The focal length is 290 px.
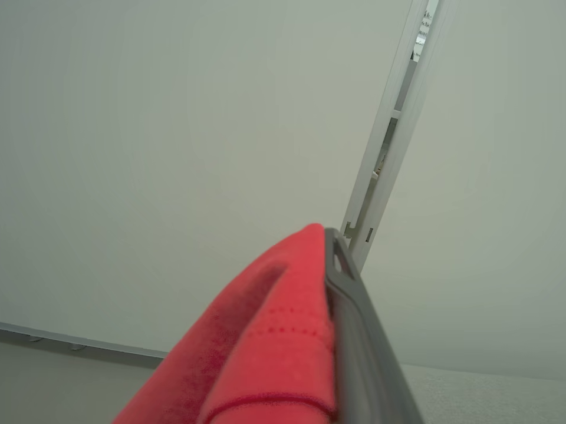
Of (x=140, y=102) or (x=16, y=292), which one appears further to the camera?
(x=16, y=292)

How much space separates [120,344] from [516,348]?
1048mm

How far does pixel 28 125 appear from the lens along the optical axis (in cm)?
60.3

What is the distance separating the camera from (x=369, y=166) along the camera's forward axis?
605 millimetres

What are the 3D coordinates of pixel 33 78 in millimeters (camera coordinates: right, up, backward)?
(-461, 247, -576)

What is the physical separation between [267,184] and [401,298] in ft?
1.396

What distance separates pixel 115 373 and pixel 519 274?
41.27 inches

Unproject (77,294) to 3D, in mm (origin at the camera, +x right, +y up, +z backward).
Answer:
(-474, -191, -689)

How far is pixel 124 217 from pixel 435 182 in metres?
0.672

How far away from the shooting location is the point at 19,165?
2.046ft

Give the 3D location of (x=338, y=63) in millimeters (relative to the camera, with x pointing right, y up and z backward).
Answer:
(104, 278, -551)

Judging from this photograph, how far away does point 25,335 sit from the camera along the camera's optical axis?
780mm

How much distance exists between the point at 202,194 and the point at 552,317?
0.948 m

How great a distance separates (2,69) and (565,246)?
1261 mm

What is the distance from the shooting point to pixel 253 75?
562 millimetres

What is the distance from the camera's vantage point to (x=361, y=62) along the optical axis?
54.9 cm

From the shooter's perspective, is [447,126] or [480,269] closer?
[447,126]

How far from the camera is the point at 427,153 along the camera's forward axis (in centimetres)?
59.1

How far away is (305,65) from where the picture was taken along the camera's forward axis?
1.818ft

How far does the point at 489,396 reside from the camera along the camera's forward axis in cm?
38.0

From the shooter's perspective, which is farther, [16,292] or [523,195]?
[16,292]
